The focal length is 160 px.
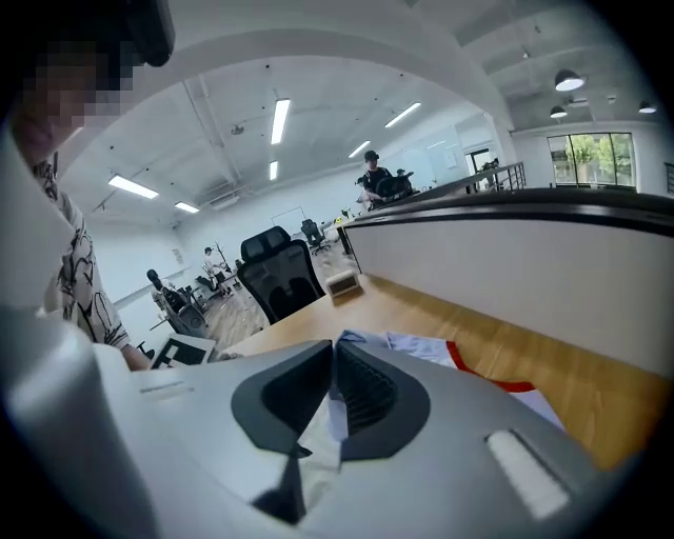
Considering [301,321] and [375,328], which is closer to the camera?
[375,328]

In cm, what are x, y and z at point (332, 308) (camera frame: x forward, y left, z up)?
(59.2, 1.7, -17.4)

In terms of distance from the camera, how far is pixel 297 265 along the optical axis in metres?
1.122

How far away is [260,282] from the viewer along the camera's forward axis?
3.391ft

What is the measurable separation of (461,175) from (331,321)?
5.100 m

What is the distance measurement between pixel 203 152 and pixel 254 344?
437.7 cm

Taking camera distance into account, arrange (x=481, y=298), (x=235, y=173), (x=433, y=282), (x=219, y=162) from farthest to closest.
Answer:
(x=235, y=173)
(x=219, y=162)
(x=433, y=282)
(x=481, y=298)

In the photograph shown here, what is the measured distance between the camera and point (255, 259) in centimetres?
103.3

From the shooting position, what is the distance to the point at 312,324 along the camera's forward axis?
0.542 metres

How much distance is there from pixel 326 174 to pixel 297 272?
572.5 centimetres

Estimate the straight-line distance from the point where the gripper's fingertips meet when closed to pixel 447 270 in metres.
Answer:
0.379

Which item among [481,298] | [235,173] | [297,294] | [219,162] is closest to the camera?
[481,298]

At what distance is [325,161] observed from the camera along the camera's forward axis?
18.356 ft

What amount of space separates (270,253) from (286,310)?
1.369 ft

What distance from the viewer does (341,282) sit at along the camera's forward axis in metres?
0.647

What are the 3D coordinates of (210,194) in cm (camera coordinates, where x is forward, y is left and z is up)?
(430.2, 427.0, 233.3)

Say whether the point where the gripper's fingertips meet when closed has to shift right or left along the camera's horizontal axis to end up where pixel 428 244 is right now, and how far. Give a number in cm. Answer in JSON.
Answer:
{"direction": "right", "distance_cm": 24.2}

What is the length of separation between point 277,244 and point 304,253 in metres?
0.204

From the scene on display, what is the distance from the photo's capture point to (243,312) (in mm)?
3061

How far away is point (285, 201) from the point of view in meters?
5.366

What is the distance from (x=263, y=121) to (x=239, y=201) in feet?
10.117

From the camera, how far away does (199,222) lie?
450.7 centimetres

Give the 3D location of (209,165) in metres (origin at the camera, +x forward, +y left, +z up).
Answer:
(3.113, 3.337, 2.552)

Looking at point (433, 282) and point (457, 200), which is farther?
point (433, 282)

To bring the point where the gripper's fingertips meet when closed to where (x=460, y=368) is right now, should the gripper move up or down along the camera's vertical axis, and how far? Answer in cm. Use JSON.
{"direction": "down", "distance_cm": 14.2}

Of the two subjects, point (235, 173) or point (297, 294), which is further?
point (235, 173)

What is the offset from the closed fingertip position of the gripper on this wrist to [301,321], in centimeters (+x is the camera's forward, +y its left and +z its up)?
(47.5, 12.7, -17.0)
